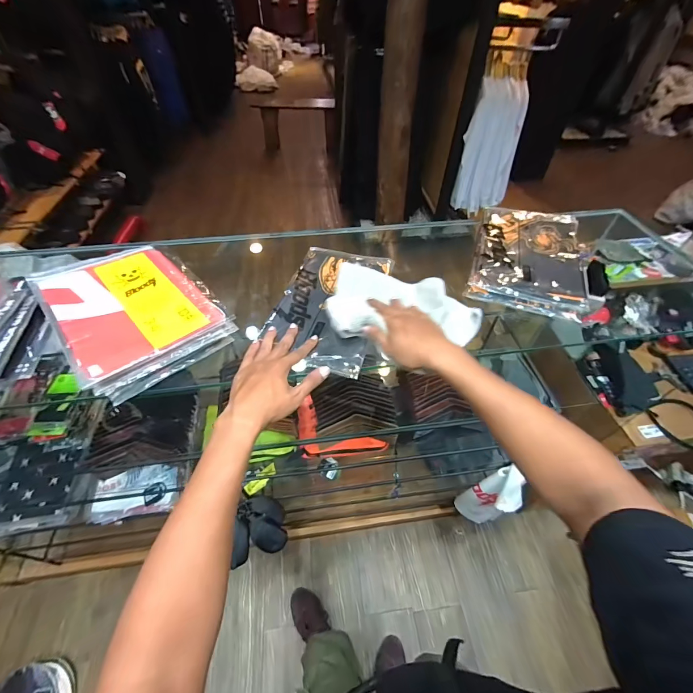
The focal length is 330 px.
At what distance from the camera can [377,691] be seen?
37.6 cm

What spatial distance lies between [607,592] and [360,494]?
4.043ft

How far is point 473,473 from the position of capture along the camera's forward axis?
1450mm

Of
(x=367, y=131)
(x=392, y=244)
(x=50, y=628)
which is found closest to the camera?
(x=50, y=628)

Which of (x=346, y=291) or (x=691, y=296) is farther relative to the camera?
(x=691, y=296)

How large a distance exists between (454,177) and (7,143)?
2.607m

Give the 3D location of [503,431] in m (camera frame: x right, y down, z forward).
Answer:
(0.189, 0.103, 0.397)

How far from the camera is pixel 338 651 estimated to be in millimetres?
941

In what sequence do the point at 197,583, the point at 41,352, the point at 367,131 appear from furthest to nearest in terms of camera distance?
the point at 367,131 → the point at 41,352 → the point at 197,583

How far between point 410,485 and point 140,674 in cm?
130.0

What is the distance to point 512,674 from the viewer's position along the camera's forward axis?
3.609 ft

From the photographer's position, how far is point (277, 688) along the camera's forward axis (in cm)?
109.3

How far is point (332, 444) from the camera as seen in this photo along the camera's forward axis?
42.19 inches

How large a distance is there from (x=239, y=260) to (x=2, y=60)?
1471mm

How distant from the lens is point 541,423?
378 mm

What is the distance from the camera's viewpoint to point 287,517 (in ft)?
4.373

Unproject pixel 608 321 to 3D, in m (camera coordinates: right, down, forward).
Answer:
(0.775, -0.075, 0.970)

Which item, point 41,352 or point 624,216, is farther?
point 624,216

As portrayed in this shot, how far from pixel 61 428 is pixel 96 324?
0.534 metres

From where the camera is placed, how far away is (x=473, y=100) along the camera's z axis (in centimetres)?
202.4

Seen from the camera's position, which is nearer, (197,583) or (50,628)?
(197,583)

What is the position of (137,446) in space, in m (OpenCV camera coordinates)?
(-0.505, 0.242, 0.794)

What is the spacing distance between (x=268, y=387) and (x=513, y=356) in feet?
3.199
